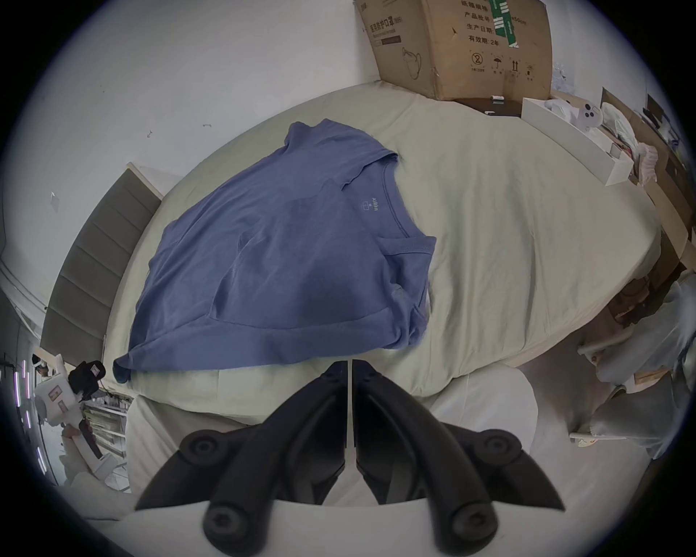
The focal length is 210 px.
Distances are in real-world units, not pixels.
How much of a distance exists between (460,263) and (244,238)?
284 mm

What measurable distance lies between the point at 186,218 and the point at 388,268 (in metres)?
0.592

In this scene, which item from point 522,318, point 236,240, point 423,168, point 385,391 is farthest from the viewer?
point 236,240

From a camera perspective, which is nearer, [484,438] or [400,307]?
[484,438]

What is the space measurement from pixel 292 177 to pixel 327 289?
0.257 metres

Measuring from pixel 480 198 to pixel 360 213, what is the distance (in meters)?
0.149

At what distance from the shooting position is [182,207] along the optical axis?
536mm

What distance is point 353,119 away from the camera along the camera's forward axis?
41.9cm

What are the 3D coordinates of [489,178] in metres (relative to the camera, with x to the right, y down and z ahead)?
(0.191, -0.135, 0.213)

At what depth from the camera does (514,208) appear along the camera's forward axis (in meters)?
0.182

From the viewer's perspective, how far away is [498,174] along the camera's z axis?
0.213 meters

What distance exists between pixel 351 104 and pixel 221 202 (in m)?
0.503

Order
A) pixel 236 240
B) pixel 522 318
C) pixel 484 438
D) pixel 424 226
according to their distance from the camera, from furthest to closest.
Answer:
pixel 236 240 → pixel 424 226 → pixel 522 318 → pixel 484 438

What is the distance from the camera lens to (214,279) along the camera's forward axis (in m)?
0.263

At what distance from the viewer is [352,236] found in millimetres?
209

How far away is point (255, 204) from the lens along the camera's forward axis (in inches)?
13.16

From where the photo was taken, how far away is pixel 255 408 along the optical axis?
0.166 metres

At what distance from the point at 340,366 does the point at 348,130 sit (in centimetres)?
44.9

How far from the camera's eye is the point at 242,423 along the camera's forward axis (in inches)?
6.99

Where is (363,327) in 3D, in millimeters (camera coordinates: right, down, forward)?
(13, 39, 162)

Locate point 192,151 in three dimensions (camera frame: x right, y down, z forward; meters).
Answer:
(-0.892, -0.736, 0.806)

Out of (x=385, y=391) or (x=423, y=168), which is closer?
(x=385, y=391)

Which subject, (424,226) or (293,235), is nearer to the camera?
(424,226)
